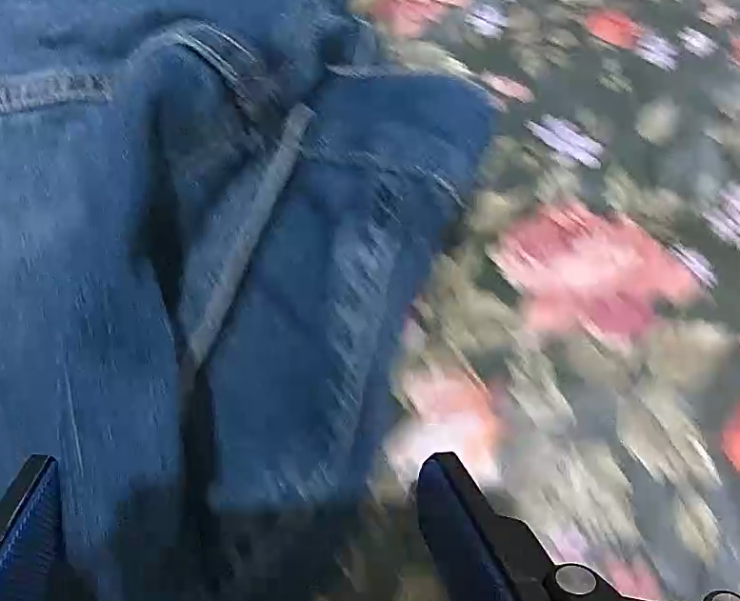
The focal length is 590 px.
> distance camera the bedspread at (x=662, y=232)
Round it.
0.17 metres
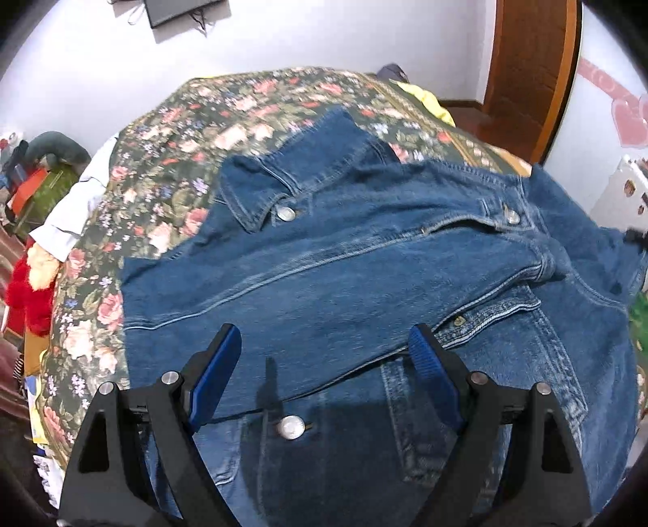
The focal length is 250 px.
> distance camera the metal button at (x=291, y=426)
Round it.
0.13 metres
